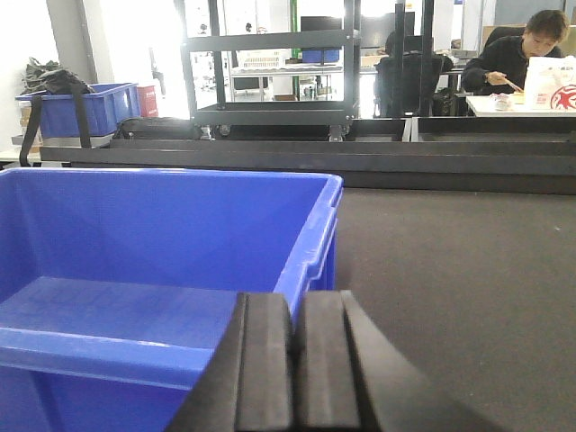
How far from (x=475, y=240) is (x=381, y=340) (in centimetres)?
71.8

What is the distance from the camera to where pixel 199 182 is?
1.904 ft

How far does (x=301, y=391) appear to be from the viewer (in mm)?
80

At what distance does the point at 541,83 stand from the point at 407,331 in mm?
2136

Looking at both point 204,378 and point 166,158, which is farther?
point 166,158

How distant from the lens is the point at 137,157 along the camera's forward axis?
1217mm

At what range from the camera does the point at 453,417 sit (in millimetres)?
68

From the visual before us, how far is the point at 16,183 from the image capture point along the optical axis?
639mm

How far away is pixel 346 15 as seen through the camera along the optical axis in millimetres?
1635

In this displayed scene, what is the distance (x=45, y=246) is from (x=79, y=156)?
65.5 cm

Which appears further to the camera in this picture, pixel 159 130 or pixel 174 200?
pixel 159 130

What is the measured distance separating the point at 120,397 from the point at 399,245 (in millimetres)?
544

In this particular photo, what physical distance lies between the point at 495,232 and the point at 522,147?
0.357 metres

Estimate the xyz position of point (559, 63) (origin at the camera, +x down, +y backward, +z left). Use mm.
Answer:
(-621, -2034, -1230)

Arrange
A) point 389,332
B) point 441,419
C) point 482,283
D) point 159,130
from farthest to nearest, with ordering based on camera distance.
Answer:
1. point 159,130
2. point 482,283
3. point 389,332
4. point 441,419

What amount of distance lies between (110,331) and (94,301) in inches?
3.29

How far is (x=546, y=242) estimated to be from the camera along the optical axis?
0.730 meters

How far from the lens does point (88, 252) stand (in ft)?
2.141

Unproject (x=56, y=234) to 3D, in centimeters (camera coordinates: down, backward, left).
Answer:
(4.9, -65.5, 33.4)

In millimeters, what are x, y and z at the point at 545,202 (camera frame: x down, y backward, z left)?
(3, -911, -523)

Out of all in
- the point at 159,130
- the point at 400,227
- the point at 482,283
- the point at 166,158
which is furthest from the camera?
the point at 159,130

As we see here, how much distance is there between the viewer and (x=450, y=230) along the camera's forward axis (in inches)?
30.91

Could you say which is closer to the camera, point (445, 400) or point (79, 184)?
point (445, 400)
